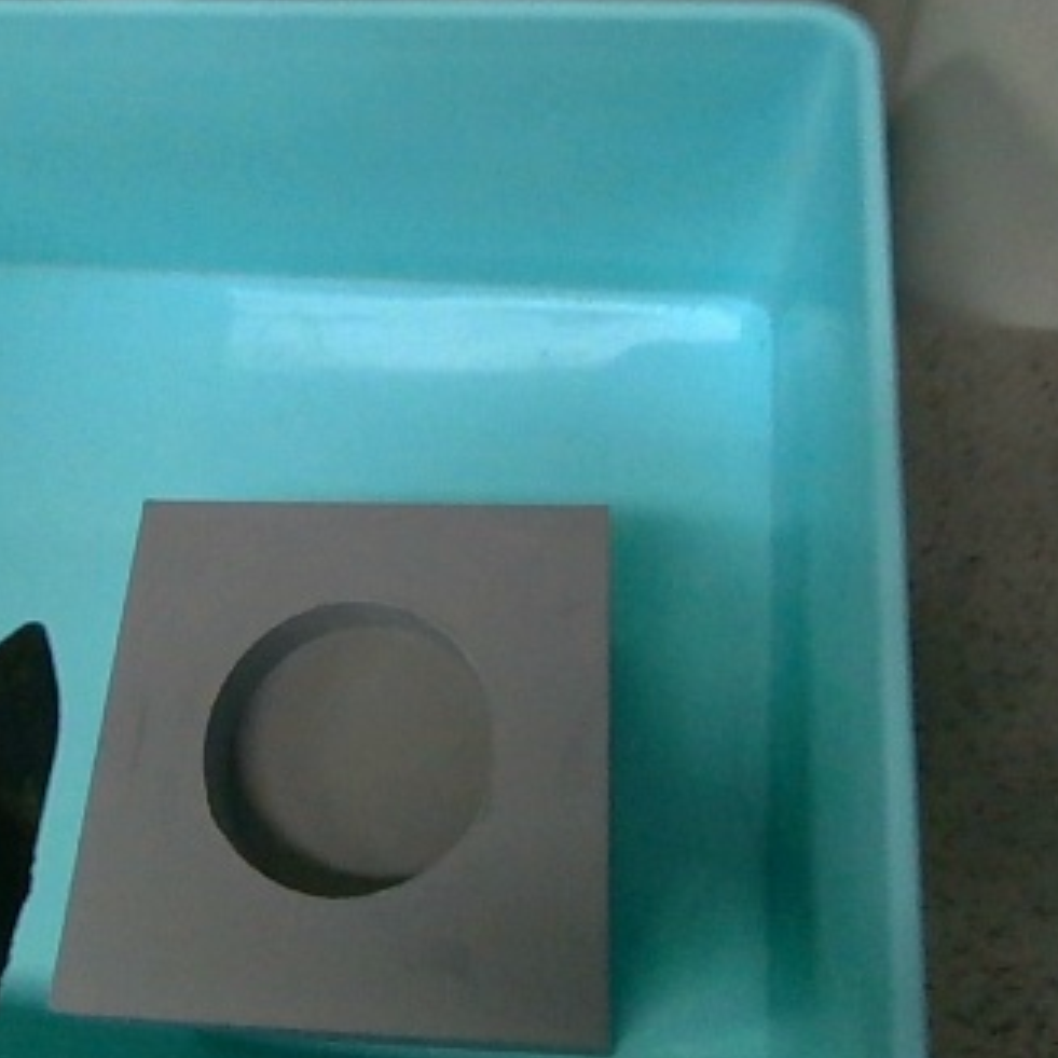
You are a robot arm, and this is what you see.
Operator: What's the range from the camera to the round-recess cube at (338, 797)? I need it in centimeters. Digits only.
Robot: 22.7
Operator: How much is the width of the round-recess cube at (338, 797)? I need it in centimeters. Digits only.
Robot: 8.9
